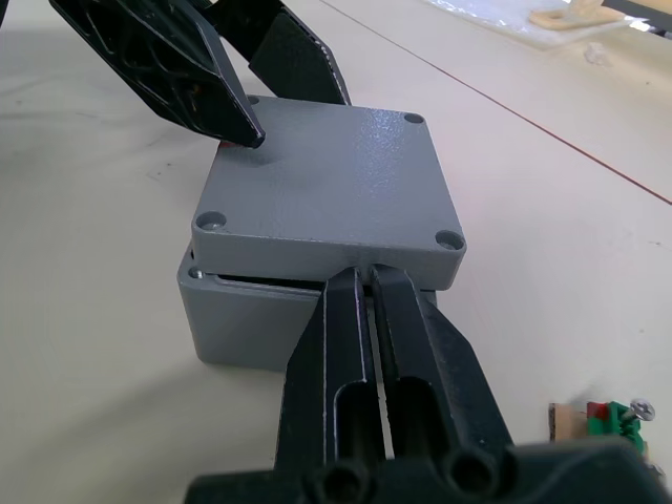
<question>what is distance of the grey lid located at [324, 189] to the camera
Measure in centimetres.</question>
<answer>11.0cm</answer>
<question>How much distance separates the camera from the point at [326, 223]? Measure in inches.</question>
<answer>4.0in</answer>
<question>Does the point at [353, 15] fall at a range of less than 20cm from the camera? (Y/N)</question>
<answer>N</answer>
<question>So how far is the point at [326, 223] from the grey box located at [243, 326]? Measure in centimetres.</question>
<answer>3.7cm</answer>
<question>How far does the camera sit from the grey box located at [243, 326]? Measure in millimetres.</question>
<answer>111mm</answer>
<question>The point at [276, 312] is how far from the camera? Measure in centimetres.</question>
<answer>10.8cm</answer>
